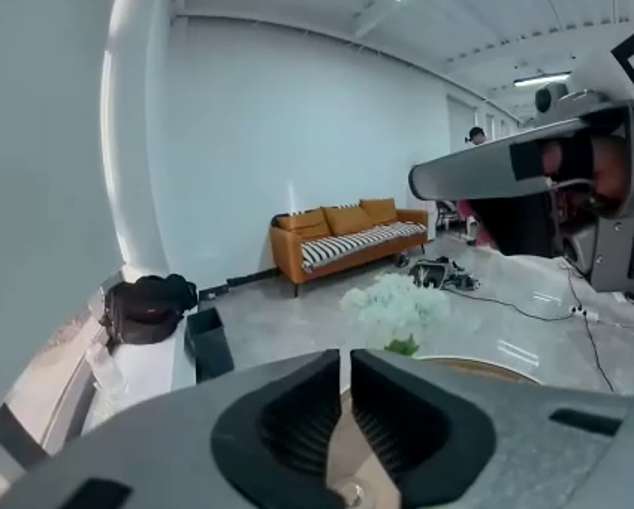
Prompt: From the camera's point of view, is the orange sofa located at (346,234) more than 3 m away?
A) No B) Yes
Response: A

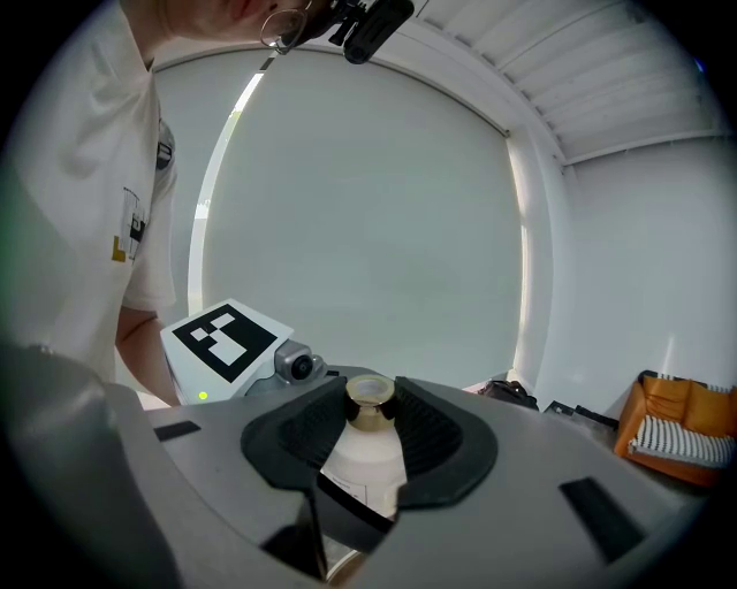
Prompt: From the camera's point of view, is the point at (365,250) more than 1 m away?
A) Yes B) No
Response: B

